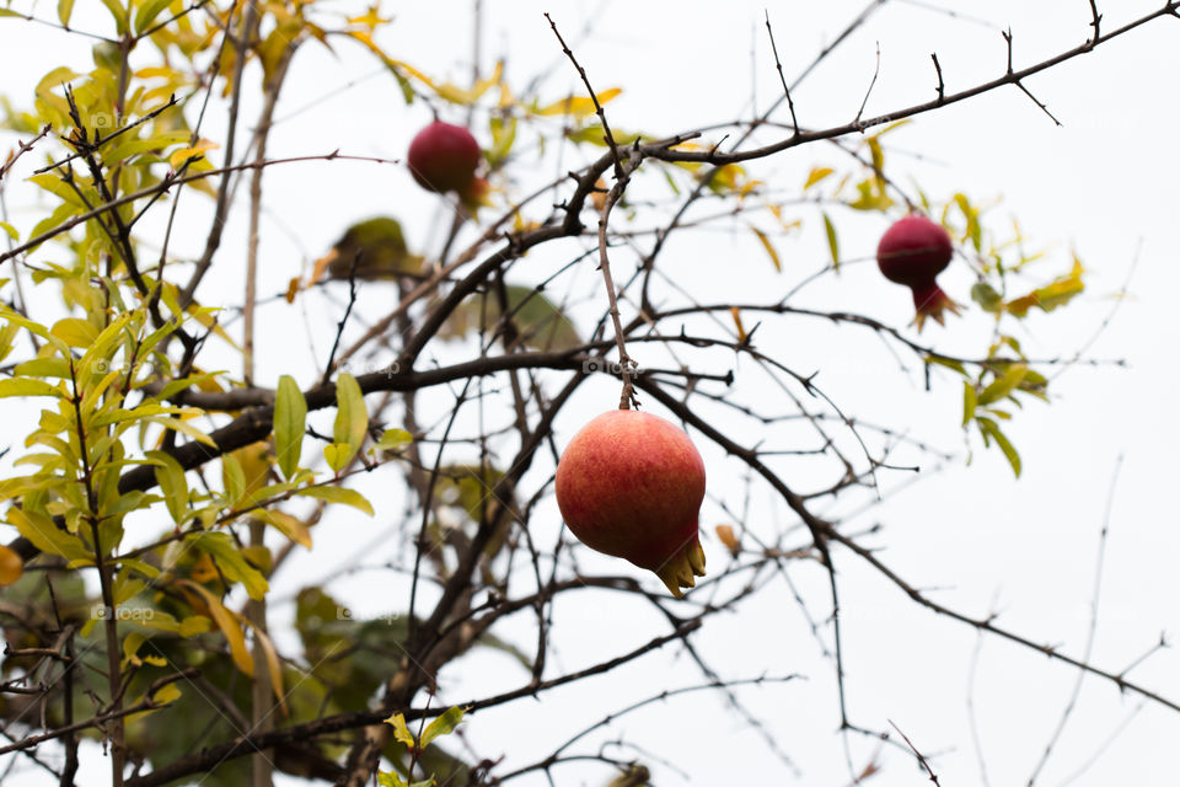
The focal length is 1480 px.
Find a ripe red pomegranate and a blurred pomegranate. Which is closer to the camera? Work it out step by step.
Ripe red pomegranate: pixel (637, 493), depth ≈ 64.9 cm
Blurred pomegranate: pixel (918, 263), depth ≈ 99.9 cm
Compare the depths: 64.9 < 99.9
Closer: ripe red pomegranate
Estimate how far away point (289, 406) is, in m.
0.783
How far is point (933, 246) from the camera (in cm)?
99.4
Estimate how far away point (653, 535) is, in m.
0.657
